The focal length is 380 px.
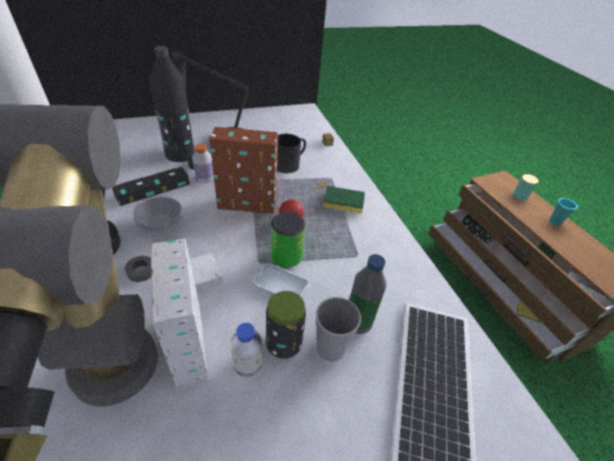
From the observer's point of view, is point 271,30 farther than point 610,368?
No

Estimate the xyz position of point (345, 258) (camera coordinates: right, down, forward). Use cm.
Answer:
(9.3, 6.7, 90.2)

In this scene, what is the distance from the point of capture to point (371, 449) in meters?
0.605

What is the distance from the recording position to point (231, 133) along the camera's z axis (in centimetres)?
87.5

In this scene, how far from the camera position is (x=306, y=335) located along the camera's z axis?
2.444ft

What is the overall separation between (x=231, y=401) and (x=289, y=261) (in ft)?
1.026

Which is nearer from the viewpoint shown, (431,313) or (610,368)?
(431,313)

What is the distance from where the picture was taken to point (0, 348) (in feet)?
1.092

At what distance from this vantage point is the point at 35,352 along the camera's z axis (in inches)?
14.15

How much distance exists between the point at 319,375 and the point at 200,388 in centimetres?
21.0

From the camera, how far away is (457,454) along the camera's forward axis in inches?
23.45

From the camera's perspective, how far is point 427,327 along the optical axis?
763 millimetres

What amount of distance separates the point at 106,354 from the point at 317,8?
1.203 meters

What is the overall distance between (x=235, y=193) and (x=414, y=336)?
53.7 cm

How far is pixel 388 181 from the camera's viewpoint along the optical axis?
2.639 meters

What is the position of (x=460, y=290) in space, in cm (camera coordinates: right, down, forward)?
(80.1, 31.4, 198.0)
